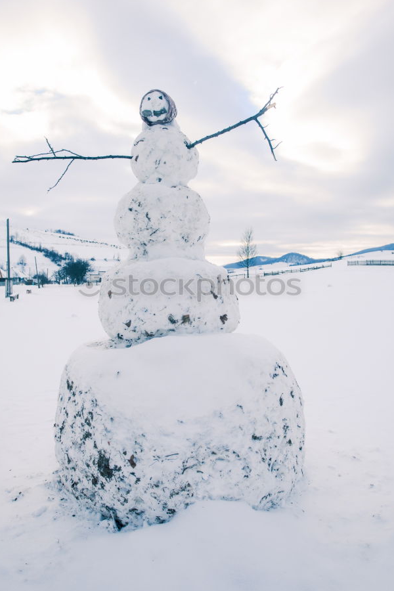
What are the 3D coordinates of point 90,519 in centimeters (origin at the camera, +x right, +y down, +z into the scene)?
(-91, 192, 276)

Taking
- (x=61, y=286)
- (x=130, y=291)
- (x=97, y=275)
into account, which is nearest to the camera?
(x=130, y=291)

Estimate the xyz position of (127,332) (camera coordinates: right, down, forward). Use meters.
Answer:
(-0.65, 0.34, 2.97)

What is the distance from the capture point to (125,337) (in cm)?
301

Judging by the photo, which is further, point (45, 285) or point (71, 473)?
point (45, 285)

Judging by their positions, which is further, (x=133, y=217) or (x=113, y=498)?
(x=133, y=217)

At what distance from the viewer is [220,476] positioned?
2490mm

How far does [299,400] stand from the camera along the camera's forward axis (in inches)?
121

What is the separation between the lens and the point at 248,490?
8.36 ft

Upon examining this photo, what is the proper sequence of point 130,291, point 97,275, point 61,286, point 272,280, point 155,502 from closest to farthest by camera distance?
point 155,502 < point 130,291 < point 272,280 < point 61,286 < point 97,275

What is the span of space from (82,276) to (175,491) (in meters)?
55.2

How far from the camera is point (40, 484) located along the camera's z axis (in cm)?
344

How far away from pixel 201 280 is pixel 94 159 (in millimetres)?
1633

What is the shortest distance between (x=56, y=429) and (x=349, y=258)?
235 feet

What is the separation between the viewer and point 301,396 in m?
3.23

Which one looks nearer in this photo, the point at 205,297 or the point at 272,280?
the point at 205,297

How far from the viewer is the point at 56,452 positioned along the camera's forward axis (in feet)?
9.95

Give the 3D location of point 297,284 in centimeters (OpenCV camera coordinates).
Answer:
(951, -112, 3023)

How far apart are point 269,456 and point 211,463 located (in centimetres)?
52

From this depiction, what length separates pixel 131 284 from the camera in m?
2.92

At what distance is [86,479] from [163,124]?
3513 millimetres

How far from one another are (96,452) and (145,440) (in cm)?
48

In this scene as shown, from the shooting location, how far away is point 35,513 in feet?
9.55
